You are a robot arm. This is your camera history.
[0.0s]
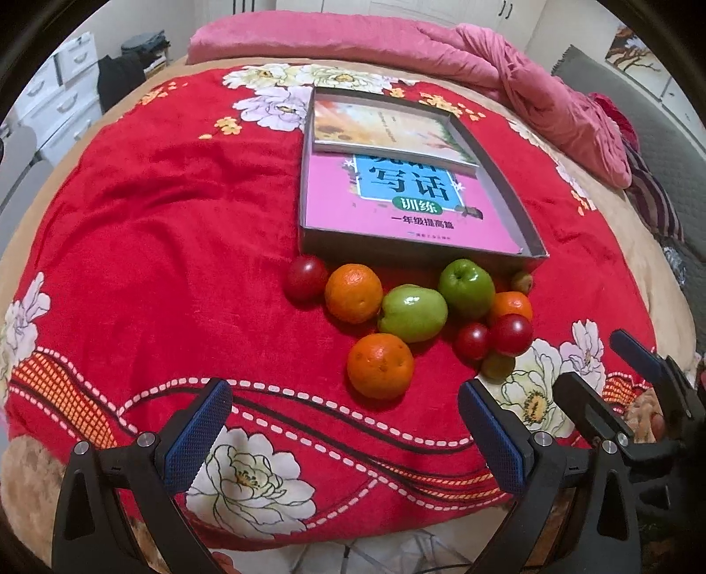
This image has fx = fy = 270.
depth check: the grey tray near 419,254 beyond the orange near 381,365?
Yes.
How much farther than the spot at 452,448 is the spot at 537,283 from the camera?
7.2 centimetres.
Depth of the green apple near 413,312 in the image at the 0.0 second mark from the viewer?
16.6 centimetres.
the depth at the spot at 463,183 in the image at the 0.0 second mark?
27.9 centimetres.
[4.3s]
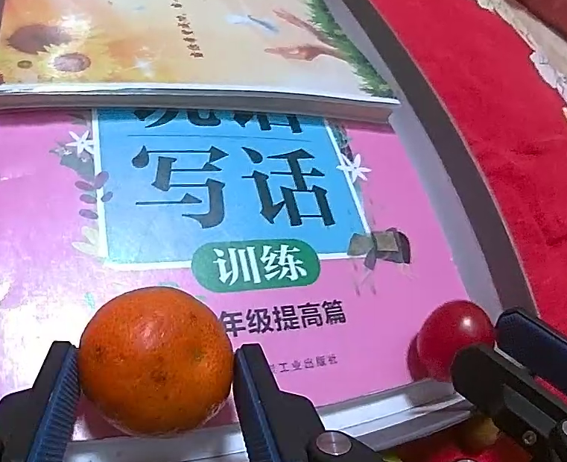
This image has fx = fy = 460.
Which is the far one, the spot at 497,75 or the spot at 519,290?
The spot at 497,75.
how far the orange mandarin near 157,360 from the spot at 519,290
16.6 centimetres.
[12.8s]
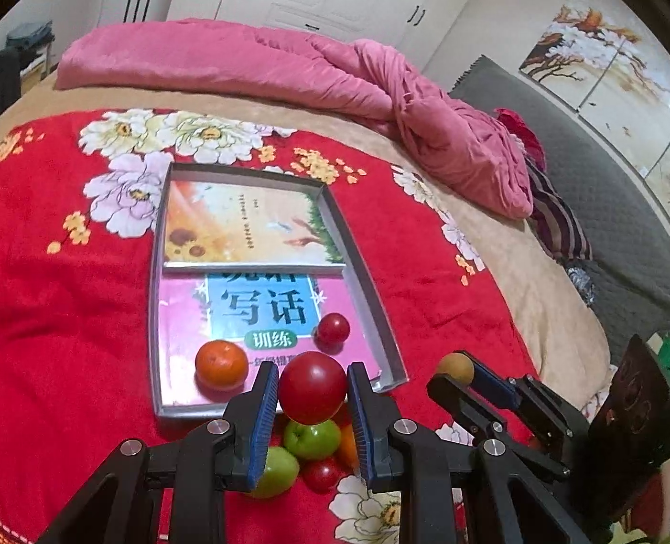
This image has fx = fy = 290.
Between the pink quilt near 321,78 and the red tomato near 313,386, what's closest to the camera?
The red tomato.
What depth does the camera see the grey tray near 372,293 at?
32.7 centimetres.
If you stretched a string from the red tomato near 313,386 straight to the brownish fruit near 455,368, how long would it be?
9.7 centimetres.
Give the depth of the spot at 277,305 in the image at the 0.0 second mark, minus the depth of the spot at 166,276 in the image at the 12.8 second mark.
-7.7 centimetres.
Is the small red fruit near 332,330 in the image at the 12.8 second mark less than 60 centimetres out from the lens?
Yes.
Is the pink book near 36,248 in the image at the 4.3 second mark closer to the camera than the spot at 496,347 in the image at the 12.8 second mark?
Yes.
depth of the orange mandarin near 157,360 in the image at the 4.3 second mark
9.9 centimetres.
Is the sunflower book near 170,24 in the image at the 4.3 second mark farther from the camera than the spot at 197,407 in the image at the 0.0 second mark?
Yes.
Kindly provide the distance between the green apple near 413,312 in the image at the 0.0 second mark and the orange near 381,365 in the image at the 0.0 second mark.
4.1 centimetres.
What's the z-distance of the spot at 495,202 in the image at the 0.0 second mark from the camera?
27.1 centimetres.
